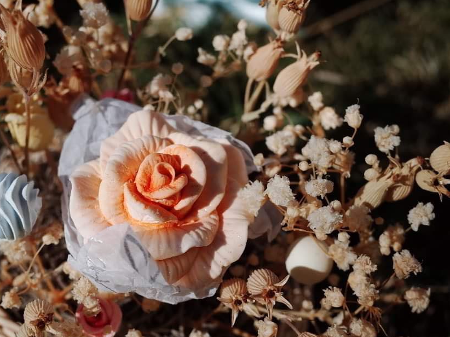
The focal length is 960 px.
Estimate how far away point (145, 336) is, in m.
0.351
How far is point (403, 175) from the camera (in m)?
0.313
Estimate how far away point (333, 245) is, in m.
0.318
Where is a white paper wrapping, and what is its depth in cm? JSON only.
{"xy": [119, 240], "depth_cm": 29.5}
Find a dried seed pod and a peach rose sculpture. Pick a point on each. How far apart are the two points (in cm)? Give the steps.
Dried seed pod: pixel (23, 38), depth ≈ 28.3 cm
Peach rose sculpture: pixel (153, 199), depth ≈ 29.9 cm
Offset across the image ≈ 6.1 cm
Depth offset = 29.9 - 28.3 = 1.6 cm
Distance = sqrt(offset across the image^2 + depth offset^2) = sqrt(6.1^2 + 1.6^2) = 6.3 cm
